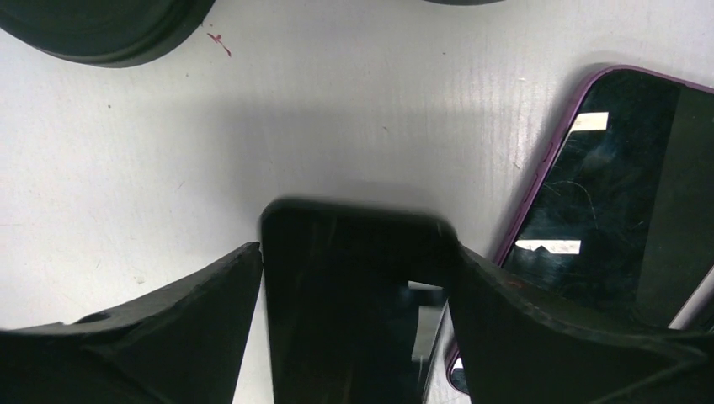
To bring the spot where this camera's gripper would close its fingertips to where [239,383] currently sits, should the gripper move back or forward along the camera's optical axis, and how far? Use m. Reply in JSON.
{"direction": "forward", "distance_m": 0.040}

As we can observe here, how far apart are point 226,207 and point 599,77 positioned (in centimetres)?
15.2

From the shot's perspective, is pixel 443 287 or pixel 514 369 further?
pixel 443 287

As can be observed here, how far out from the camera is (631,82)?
0.394ft

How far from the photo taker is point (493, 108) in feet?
0.443

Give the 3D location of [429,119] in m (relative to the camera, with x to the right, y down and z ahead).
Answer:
(0.028, -0.033, 0.139)

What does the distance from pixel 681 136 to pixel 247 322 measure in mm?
163

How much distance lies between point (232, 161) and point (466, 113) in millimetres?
97

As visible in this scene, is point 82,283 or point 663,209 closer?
point 663,209

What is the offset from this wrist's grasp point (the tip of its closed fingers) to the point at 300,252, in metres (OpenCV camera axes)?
(-0.024, 0.003, 0.008)

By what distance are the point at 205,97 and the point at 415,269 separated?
0.366 ft

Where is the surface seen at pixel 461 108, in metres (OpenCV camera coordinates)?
(0.039, -0.037, 0.136)

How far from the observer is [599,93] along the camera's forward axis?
12.2cm

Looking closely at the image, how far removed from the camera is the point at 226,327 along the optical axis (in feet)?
0.352

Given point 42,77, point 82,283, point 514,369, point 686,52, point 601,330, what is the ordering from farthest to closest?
1. point 82,283
2. point 42,77
3. point 686,52
4. point 514,369
5. point 601,330

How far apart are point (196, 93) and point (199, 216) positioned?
5.4 cm

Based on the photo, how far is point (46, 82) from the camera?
0.505ft

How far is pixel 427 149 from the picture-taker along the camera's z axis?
0.467ft

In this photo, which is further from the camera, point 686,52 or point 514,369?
point 686,52

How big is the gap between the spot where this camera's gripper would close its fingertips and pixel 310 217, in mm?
23

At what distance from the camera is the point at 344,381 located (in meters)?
0.175

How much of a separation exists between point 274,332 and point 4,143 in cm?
15.1

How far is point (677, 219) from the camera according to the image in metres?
0.132

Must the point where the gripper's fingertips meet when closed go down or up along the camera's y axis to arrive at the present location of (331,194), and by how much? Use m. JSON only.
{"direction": "up", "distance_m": 0.022}

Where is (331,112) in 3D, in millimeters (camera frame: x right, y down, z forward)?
(-10, -37, 143)

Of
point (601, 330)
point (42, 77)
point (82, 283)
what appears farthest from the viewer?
point (82, 283)

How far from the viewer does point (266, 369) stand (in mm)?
185
